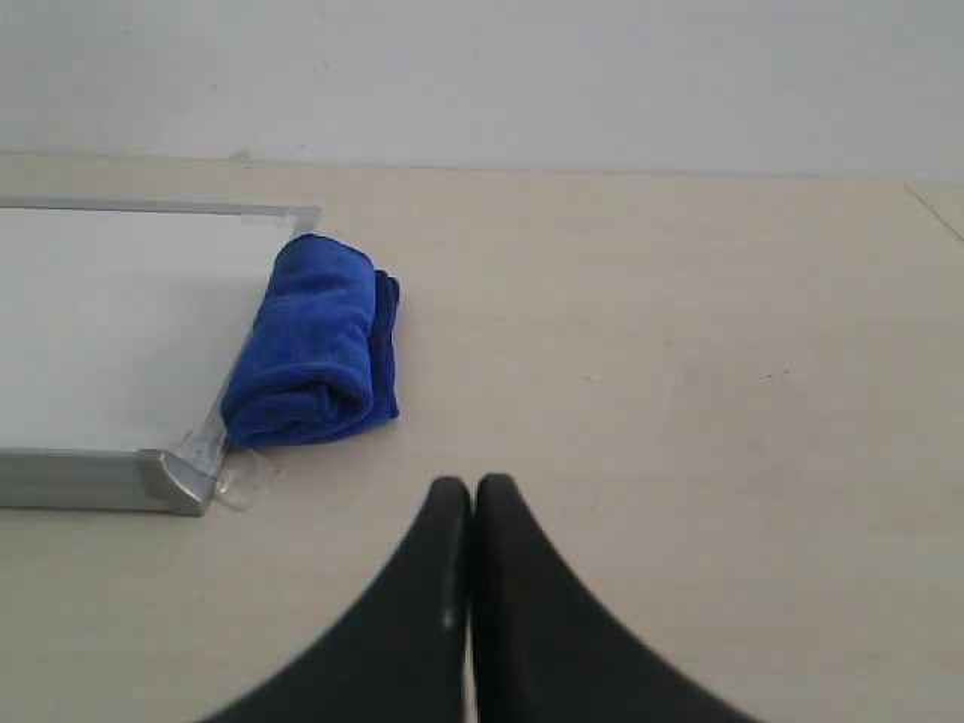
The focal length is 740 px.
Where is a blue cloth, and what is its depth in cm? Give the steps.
Position in the image: (312, 380)
Edge pixels: (249, 341), (390, 341)
Size in pixels = 390 - 249 = 141 px
Real size ≈ 7.7 cm
Distance from the camera = focal length × real size / size in pixels = 740 × 7.7 / 141 = 40.4 cm
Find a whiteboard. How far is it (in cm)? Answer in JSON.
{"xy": [128, 309], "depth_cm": 47.4}
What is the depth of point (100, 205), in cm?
59.2
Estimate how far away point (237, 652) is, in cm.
28.9
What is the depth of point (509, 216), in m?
0.597
